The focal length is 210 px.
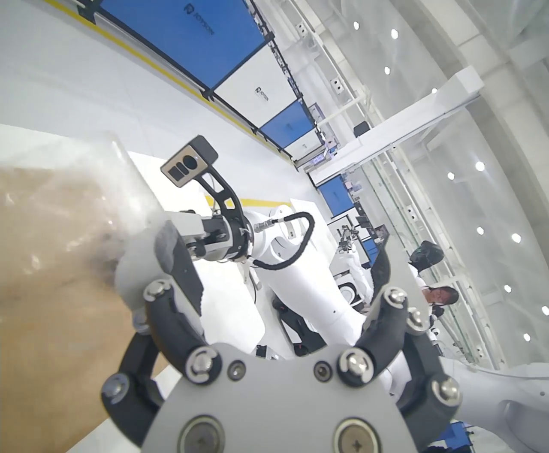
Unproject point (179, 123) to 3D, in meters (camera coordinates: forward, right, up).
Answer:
(1.916, -0.955, 0.989)

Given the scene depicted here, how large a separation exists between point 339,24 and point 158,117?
5779 mm

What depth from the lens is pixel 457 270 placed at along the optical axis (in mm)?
5234

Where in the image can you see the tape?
(133, 192)

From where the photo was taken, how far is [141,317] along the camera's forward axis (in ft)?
0.26

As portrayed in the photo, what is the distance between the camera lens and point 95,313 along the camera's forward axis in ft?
0.61

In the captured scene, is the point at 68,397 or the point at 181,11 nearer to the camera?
the point at 68,397

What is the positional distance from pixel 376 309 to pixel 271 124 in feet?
13.71

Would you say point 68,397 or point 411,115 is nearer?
point 68,397

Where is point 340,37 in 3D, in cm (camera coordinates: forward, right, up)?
(487.7, 152.1, 474.9)

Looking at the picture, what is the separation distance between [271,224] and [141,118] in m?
1.80

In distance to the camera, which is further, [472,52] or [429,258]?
[472,52]

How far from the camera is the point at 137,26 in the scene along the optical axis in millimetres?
1632

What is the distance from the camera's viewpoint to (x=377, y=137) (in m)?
4.50

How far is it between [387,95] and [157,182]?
6287 millimetres

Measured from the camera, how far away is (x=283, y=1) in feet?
14.23

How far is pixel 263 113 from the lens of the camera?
11.347 ft

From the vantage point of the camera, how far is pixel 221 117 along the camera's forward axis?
2.82 meters
